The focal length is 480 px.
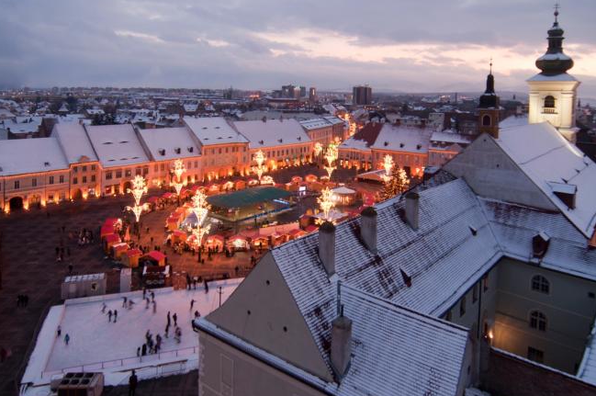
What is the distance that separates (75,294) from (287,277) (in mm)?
24586

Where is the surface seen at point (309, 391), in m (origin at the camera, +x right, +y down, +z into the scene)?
(0.35, 6.30, 15.78)

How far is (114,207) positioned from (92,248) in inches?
647

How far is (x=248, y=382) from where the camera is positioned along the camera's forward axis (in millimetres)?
17704

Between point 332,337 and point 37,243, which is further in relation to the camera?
point 37,243

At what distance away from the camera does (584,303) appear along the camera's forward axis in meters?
26.7

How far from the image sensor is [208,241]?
48303 mm

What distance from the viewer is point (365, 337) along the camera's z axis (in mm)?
16034

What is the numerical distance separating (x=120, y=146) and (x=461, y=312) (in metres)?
61.3

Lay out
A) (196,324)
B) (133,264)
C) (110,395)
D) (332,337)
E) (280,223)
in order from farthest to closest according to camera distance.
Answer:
(280,223) → (133,264) → (110,395) → (196,324) → (332,337)

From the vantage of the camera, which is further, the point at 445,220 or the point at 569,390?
the point at 445,220

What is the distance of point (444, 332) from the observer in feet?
49.2

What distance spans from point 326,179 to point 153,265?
4059 cm

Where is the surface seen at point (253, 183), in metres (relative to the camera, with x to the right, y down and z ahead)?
(-7.01, -2.33, 76.49)

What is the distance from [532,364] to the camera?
15963 millimetres

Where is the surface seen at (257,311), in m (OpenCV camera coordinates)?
(-1.47, 4.10, 17.55)

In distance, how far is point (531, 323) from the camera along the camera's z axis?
28527mm

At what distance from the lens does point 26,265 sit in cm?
4118

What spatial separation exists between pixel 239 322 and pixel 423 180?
19.9 m

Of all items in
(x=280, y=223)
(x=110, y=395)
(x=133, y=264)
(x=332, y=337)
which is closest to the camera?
(x=332, y=337)

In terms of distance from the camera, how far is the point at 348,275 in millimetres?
18761

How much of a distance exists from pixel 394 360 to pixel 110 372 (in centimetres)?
1815

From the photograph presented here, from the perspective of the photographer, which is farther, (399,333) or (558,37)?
(558,37)
